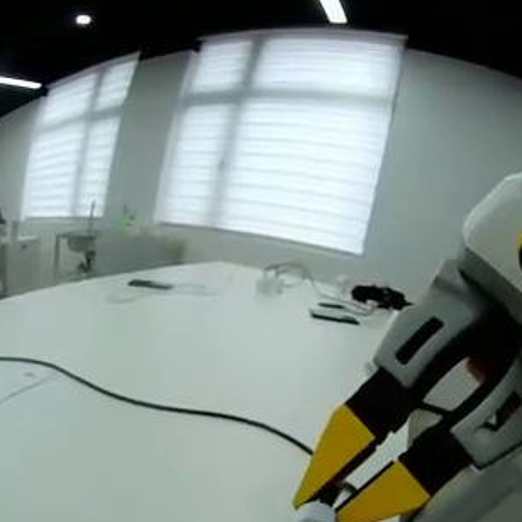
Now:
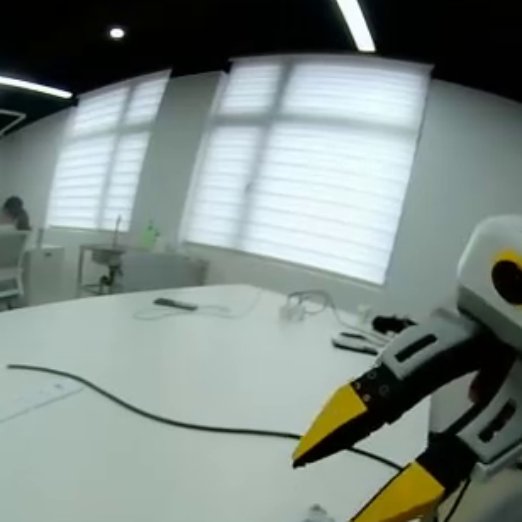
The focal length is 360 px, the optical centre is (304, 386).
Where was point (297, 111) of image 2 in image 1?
[269, 85]
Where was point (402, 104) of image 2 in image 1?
[376, 74]
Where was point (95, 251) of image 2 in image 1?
[71, 239]
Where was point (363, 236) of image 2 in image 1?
[339, 207]
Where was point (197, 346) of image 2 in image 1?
[172, 325]
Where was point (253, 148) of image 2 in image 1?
[225, 125]
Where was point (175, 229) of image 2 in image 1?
[150, 211]
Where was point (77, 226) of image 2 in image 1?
[52, 215]
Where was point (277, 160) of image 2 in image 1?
[250, 135]
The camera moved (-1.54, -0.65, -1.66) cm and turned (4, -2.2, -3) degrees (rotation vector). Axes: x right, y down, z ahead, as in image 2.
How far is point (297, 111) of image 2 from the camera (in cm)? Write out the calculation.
Match in image 1: (269, 85)
Lens distortion: too large to triangulate
Depth by eye ≈ 219.6 cm
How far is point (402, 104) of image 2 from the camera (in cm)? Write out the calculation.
Match in image 1: (376, 74)
Lens distortion: too large to triangulate
Depth by eye ≈ 191.4 cm
